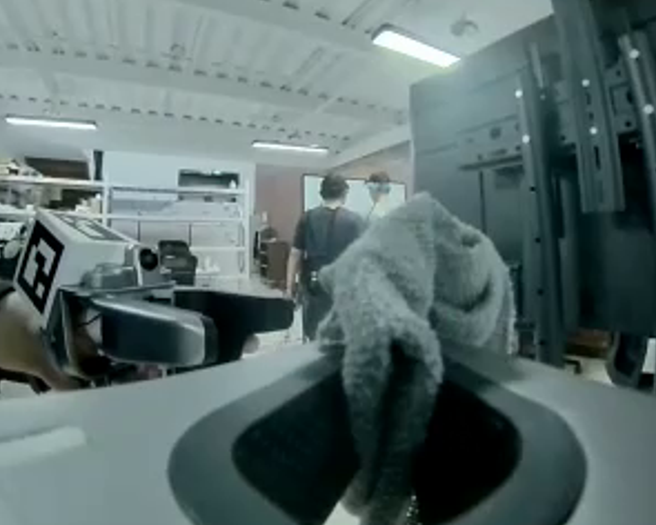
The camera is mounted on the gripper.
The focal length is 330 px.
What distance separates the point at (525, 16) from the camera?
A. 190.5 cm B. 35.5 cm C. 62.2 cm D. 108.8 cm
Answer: A
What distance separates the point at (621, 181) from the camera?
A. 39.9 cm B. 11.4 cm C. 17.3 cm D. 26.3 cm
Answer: A
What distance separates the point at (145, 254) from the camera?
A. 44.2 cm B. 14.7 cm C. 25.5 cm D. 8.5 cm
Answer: C
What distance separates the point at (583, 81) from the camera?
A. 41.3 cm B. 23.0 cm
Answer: A
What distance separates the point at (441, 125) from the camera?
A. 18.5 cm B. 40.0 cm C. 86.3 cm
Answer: C
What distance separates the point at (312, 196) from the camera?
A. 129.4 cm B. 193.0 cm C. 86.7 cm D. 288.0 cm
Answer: D
